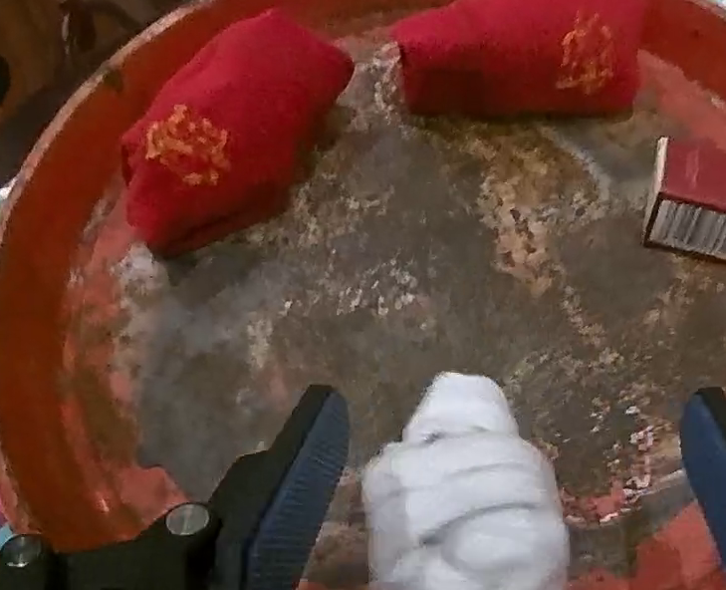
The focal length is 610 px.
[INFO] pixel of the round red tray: [48, 200]
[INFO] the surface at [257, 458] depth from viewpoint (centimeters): 9.5
